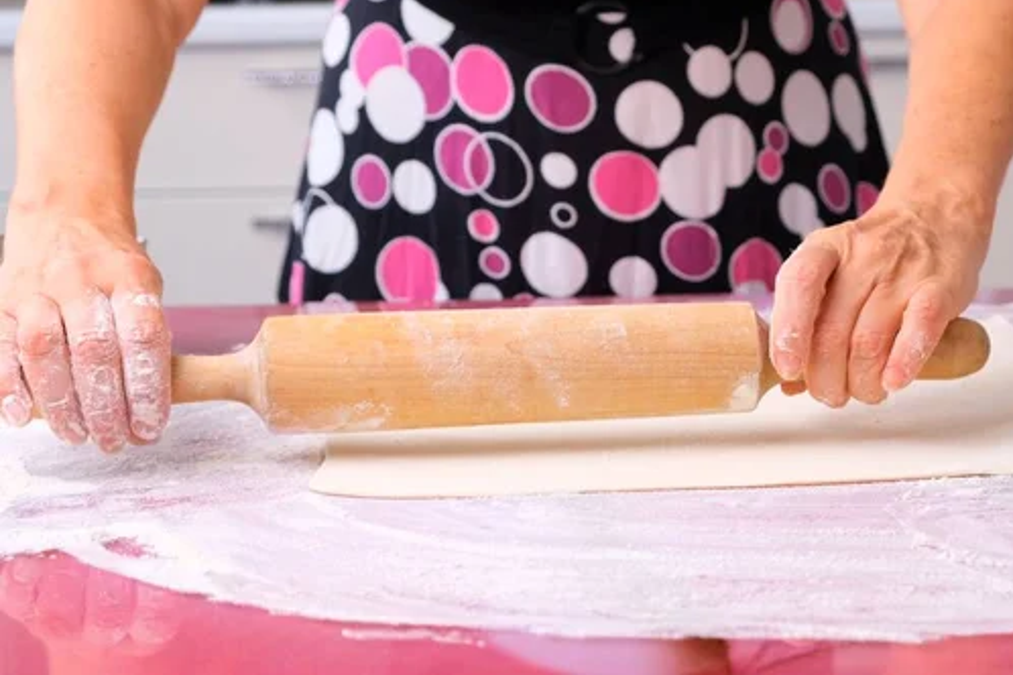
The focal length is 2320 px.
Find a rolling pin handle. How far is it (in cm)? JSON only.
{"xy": [938, 364], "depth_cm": 113.0}
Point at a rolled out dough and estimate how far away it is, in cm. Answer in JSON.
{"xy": [761, 440], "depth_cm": 111.0}
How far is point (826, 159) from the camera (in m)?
1.51
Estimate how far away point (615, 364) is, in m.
1.09
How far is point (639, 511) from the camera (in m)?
1.00
